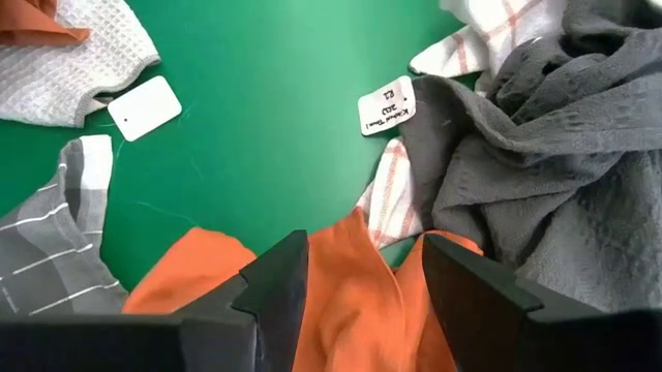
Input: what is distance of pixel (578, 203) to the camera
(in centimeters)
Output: 21.2 centimeters
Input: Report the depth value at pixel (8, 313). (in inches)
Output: 8.9 inches
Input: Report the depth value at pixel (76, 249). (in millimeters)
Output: 229 millimeters
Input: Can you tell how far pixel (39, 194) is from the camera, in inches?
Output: 9.4 inches
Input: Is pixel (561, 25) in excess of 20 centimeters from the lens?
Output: yes
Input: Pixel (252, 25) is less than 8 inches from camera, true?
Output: no
